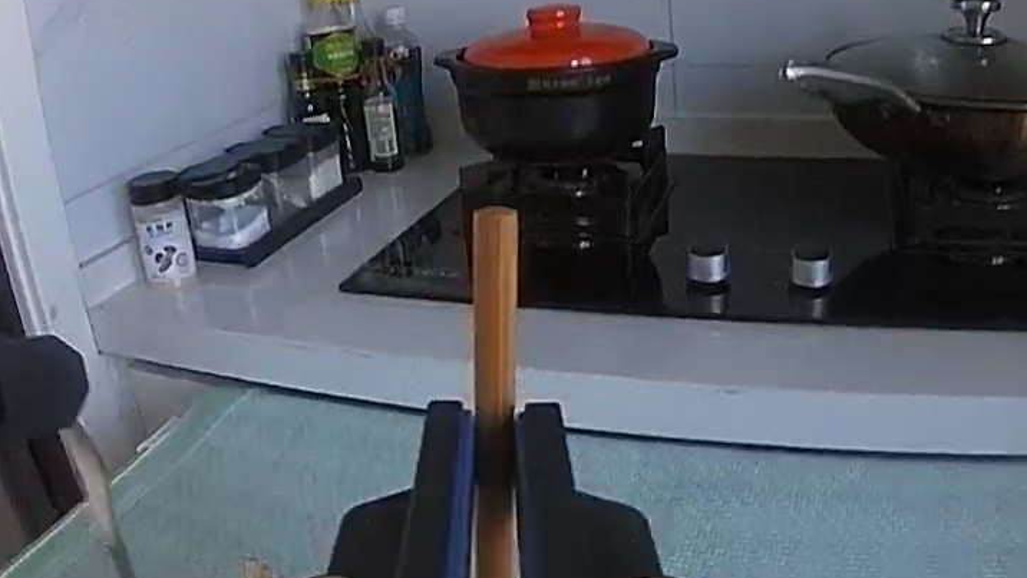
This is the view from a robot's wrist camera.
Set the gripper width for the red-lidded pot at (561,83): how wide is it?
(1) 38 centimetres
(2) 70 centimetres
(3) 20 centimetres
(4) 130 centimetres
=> 3
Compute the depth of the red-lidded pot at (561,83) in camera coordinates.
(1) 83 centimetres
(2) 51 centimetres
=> 1
